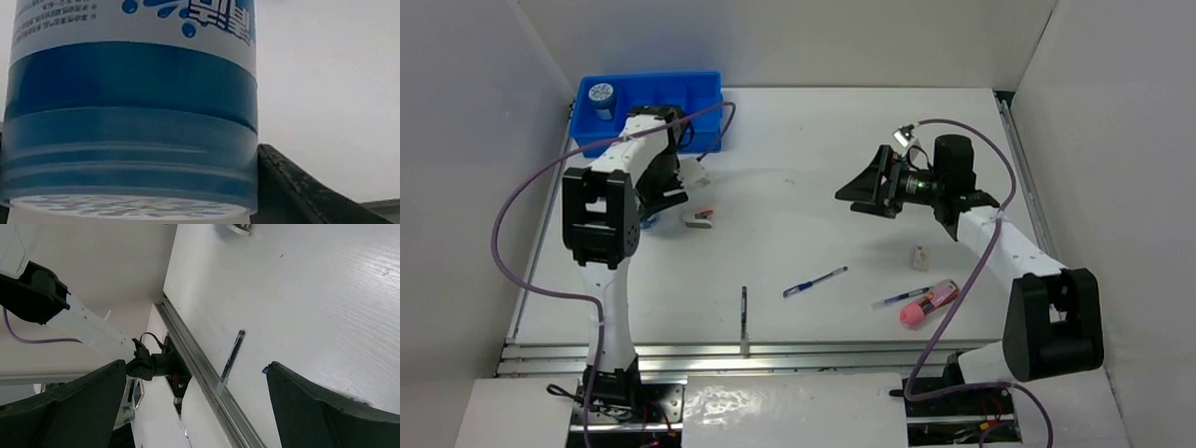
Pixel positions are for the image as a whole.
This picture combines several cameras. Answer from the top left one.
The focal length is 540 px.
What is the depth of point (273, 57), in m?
0.217
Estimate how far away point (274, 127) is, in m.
0.300
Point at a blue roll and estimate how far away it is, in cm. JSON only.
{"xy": [132, 56], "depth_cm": 11.3}
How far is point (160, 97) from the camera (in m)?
0.111
